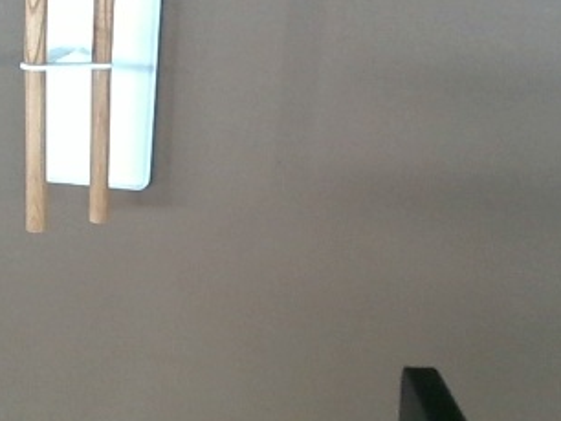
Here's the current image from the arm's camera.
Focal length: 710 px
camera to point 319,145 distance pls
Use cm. 62.0 centimeters
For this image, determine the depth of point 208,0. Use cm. 57.9 centimeters
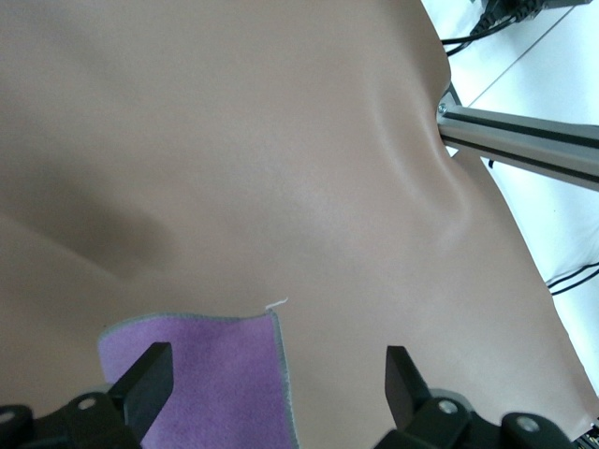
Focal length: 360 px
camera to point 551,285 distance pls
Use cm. 71.6 centimeters
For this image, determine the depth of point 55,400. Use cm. 42.3 centimeters
